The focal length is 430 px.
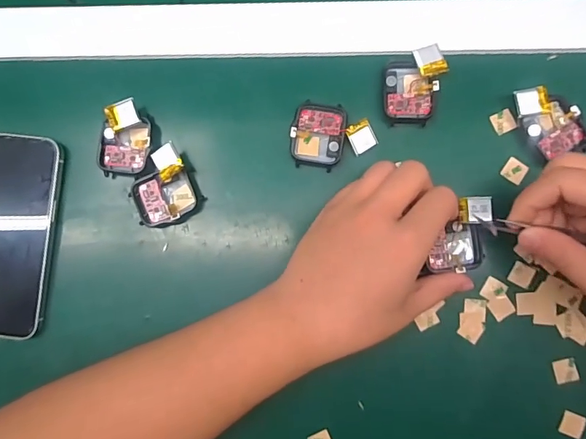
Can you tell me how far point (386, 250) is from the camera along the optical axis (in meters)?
0.241

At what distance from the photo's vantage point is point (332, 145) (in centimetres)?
30.5

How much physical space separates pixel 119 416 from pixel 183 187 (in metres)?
0.154

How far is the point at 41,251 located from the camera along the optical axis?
30.8 centimetres

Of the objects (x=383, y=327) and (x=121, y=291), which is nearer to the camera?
(x=383, y=327)

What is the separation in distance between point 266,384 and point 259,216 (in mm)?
116

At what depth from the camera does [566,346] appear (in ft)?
0.990

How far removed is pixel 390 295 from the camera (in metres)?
0.244

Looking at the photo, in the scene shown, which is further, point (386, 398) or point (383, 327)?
point (386, 398)

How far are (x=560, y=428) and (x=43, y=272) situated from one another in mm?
382

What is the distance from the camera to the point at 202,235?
1.028 ft

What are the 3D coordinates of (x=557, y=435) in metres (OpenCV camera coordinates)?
(0.184, 0.150, 0.298)

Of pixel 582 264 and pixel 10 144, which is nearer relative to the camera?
pixel 582 264

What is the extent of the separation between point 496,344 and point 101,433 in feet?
0.859

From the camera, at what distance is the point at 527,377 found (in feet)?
0.987

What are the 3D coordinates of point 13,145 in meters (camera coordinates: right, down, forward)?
(-0.202, -0.053, 0.310)

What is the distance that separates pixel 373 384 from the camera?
30.6cm

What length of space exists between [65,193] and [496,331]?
0.326m

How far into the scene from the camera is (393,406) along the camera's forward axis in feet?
0.997

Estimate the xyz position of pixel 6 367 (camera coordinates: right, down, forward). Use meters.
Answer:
(-0.212, 0.110, 0.318)

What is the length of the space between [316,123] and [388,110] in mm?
52
